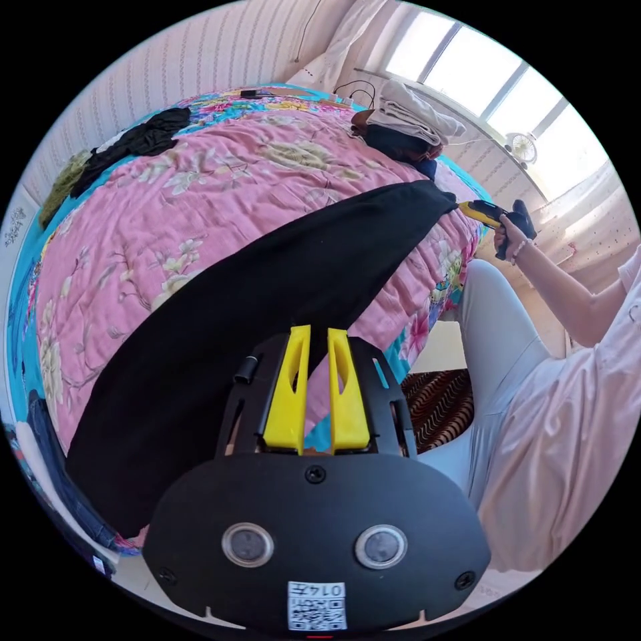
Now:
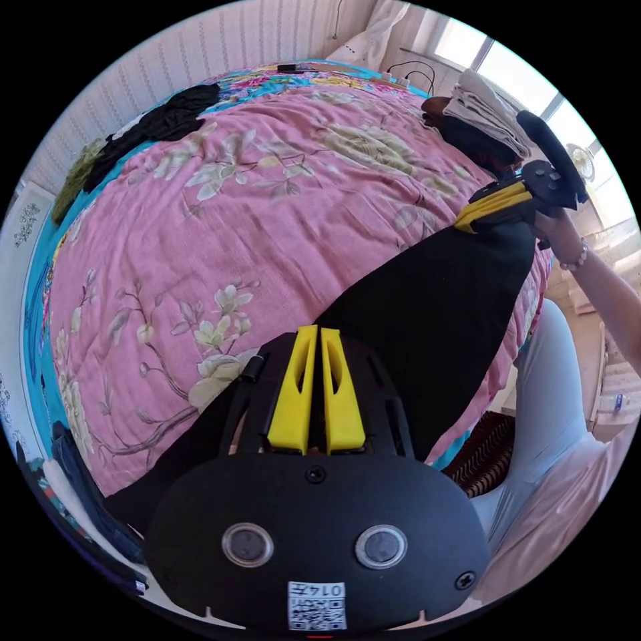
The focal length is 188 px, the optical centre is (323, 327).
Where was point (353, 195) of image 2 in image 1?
[277, 186]
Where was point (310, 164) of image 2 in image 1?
[250, 170]
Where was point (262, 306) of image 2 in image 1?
[207, 245]
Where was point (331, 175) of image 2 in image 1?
[264, 175]
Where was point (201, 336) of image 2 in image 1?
[166, 266]
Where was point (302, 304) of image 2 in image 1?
[233, 241]
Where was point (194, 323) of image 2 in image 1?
[163, 260]
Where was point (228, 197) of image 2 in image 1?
[193, 192]
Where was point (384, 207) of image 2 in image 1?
[298, 190]
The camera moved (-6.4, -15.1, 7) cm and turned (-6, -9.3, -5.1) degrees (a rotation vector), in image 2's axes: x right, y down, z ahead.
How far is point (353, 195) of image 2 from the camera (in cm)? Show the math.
In image 1: (277, 186)
Lens distortion: too large to triangulate
Depth ≈ 24.6 cm
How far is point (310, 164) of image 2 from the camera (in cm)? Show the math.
In image 1: (250, 170)
Lens distortion: too large to triangulate
Depth ≈ 25.2 cm
